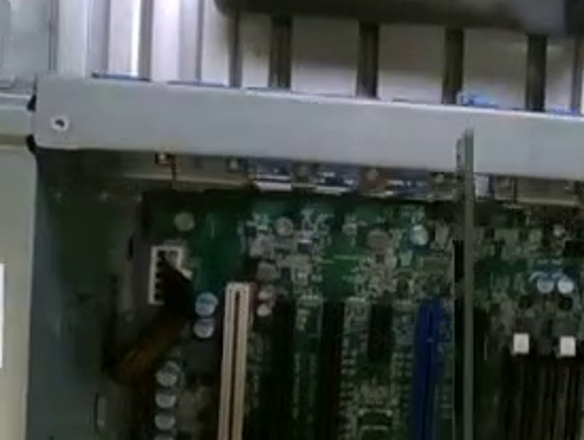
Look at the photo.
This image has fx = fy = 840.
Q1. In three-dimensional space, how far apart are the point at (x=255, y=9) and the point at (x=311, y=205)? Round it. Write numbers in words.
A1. Nine centimetres.

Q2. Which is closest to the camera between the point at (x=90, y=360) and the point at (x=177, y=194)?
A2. The point at (x=90, y=360).

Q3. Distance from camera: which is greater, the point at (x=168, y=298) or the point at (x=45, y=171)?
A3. The point at (x=168, y=298).

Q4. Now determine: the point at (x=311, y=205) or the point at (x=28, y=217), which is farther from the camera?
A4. The point at (x=311, y=205).

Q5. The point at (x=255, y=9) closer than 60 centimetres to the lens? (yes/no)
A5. Yes.

